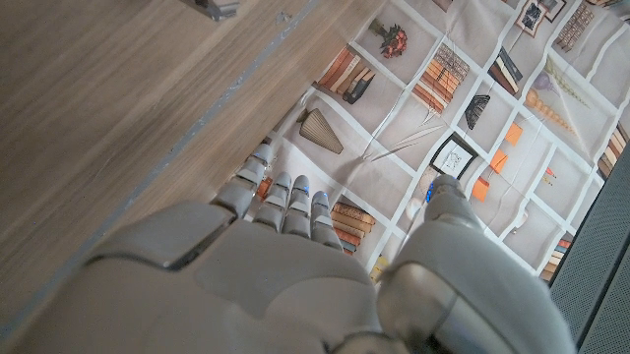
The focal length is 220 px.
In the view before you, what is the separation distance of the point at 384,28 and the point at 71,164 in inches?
27.06

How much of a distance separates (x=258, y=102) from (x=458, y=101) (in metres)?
0.562

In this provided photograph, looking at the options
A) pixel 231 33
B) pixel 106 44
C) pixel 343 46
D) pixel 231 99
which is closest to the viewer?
pixel 106 44

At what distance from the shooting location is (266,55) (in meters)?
0.279

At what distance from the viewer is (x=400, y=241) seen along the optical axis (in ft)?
1.781

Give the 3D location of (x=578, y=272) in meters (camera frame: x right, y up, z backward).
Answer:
(0.974, -0.307, -0.821)

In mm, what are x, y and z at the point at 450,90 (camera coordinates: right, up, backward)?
(370, 243, -615)

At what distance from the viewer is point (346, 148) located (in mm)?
570

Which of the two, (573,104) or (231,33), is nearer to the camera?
(231,33)

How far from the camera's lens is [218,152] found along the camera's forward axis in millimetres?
355

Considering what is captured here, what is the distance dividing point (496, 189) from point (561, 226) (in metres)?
0.236

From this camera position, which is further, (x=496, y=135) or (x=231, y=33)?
(x=496, y=135)

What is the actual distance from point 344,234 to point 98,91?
1.596 feet

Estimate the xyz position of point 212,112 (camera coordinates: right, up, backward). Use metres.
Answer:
(-0.129, 0.080, -0.264)

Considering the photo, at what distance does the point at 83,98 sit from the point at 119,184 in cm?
10.4

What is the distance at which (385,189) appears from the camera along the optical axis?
56.1 cm

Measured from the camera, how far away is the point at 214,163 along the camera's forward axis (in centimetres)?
37.3

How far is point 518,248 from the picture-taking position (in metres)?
0.620

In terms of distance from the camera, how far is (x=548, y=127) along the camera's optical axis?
654 mm

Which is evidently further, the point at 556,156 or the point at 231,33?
the point at 556,156

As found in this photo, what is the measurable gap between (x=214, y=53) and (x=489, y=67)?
764mm

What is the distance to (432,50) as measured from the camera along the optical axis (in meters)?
0.617

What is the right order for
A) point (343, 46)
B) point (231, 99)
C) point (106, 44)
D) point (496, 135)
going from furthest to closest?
1. point (496, 135)
2. point (343, 46)
3. point (231, 99)
4. point (106, 44)
